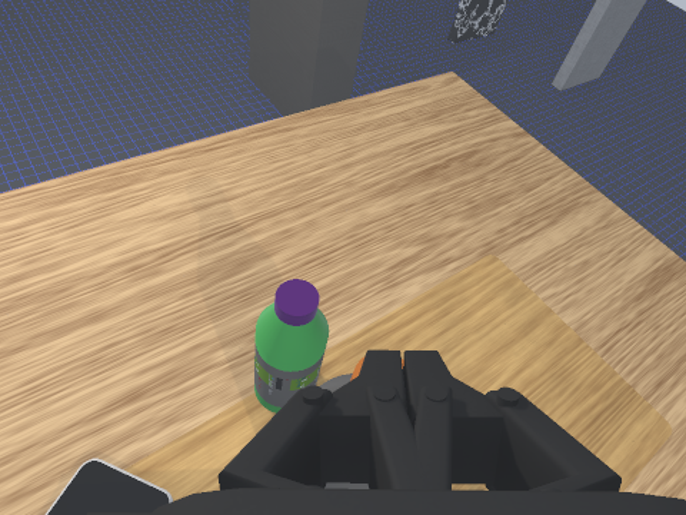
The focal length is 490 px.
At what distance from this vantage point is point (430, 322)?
0.510 meters

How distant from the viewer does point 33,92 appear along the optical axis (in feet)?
6.591

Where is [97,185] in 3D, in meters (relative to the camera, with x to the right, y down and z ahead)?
(-0.273, -0.081, 0.557)

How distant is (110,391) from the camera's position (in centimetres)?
42.0

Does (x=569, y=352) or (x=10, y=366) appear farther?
(x=569, y=352)

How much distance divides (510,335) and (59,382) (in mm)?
427

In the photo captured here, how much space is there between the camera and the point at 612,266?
602 mm

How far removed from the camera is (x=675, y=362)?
20.68 inches

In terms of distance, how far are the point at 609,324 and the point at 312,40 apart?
1537 mm

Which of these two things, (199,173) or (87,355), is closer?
(87,355)

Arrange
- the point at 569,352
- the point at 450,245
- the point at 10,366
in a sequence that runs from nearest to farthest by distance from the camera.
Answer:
1. the point at 10,366
2. the point at 569,352
3. the point at 450,245

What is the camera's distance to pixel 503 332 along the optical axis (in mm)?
516

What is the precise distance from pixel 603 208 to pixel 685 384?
0.258 meters

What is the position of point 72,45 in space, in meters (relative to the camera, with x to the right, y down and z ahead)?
(-1.213, -0.953, 2.243)

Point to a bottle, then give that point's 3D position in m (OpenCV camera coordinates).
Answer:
[289, 344], at (-0.037, 0.060, 0.344)

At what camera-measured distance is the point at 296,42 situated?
1848 millimetres

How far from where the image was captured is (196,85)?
2.204 metres

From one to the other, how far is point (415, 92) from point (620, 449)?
56.6cm
